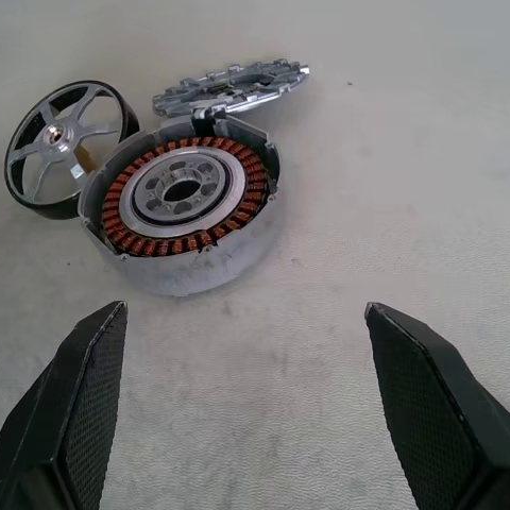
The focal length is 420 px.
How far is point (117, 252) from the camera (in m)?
0.19
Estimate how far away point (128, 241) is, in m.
0.19
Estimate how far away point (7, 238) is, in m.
0.25
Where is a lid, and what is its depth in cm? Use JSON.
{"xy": [235, 89], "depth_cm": 23.7}
